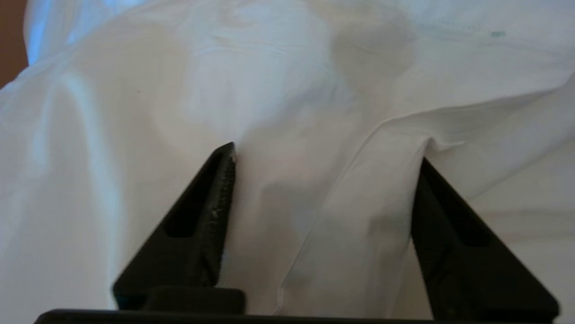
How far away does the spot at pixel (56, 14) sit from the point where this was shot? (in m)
0.658 m.
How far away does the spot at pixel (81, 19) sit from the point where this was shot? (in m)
0.500 m.
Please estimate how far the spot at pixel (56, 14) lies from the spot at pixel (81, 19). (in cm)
25.0 cm.
